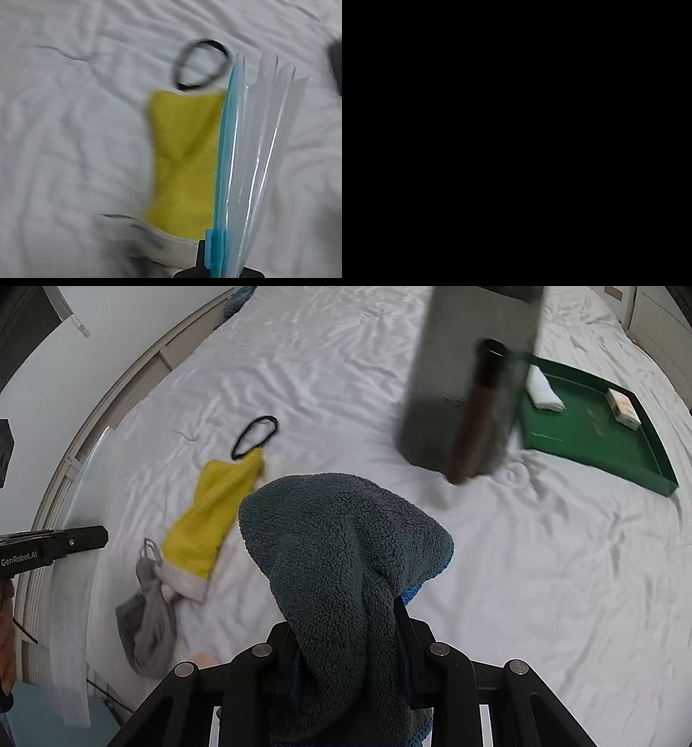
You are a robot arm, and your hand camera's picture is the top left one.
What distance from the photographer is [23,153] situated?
268 mm

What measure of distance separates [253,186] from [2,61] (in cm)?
39.4

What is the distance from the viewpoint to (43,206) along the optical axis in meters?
0.25

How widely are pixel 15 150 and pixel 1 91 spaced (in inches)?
3.95

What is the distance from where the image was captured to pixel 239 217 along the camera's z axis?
9.9 centimetres

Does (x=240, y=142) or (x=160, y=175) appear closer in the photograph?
(x=240, y=142)

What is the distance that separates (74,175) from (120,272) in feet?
0.35

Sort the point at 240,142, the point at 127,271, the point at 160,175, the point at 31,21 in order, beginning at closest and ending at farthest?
1. the point at 240,142
2. the point at 127,271
3. the point at 160,175
4. the point at 31,21

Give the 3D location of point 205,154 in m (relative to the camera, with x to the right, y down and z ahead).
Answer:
(0.030, 0.013, 0.233)

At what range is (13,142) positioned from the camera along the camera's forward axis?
0.27m

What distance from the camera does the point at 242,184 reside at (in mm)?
105

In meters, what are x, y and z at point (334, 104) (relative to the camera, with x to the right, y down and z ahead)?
(0.203, -0.051, 0.292)

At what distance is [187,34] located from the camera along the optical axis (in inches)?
13.06

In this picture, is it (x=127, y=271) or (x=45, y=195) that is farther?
(x=45, y=195)

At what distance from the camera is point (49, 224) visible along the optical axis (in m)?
0.24

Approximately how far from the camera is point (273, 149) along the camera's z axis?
4.31 inches

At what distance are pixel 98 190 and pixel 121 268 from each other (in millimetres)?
80

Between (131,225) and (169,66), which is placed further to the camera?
(169,66)

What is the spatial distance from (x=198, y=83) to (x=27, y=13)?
1.085ft

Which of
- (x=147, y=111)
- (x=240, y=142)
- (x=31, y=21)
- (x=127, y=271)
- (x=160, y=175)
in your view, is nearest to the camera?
(x=240, y=142)

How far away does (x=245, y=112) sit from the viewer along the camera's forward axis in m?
0.12

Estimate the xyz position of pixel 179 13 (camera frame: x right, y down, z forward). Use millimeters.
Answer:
(7, -178, 351)

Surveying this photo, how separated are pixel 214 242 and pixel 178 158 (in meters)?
0.15
